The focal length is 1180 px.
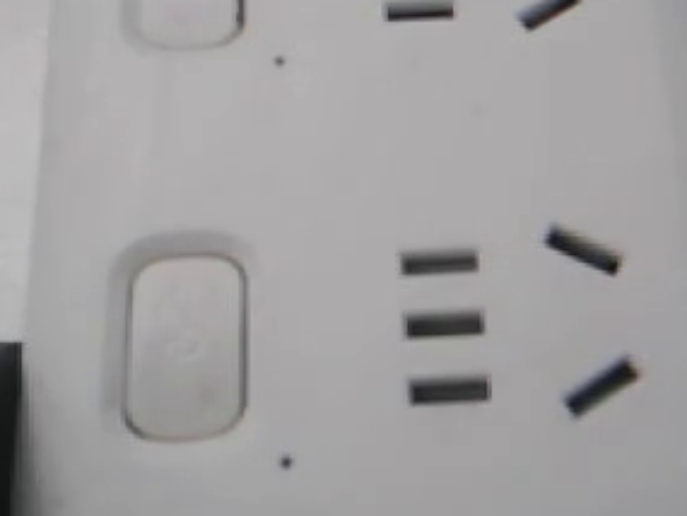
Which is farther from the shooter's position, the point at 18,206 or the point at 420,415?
the point at 18,206

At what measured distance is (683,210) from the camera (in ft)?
0.38

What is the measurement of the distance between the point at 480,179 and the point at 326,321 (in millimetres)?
21

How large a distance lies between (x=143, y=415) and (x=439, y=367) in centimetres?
2.7

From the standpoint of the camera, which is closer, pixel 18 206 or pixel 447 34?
pixel 447 34

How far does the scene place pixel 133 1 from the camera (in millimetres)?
125

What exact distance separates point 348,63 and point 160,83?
19mm

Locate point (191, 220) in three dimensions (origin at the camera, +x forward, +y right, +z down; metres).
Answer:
(0.116, -0.015, -0.004)

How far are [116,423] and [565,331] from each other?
0.04 m

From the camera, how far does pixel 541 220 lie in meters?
0.11

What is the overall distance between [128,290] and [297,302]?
16 mm

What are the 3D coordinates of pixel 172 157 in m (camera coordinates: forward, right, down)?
(0.118, -0.017, -0.010)

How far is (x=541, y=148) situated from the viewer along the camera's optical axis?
4.61 inches

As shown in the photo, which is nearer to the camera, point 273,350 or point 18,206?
point 273,350

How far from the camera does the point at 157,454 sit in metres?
0.11

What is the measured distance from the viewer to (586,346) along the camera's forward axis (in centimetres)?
11.0

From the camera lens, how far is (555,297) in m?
0.11

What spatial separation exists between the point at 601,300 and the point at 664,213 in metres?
0.01

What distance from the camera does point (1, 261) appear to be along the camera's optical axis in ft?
0.50

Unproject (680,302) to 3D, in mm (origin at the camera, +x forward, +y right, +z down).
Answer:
(111, 32, 4)

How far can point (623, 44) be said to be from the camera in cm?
12.1
